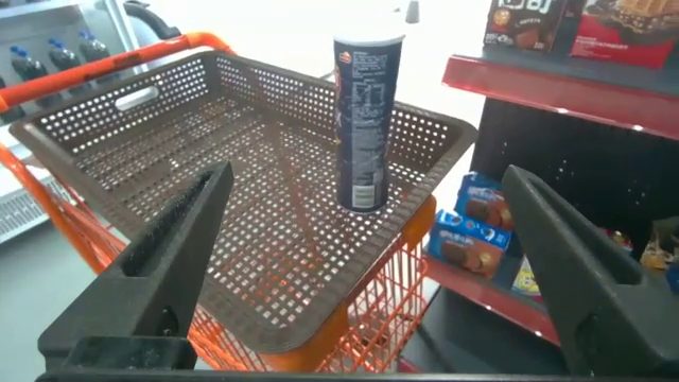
excess range of point (230, 228) relative to point (292, 315):
87 millimeters.
spatial distance point (230, 228) to point (292, 315):
143 millimeters.
point (286, 353) depth (from camera):
243 millimeters.
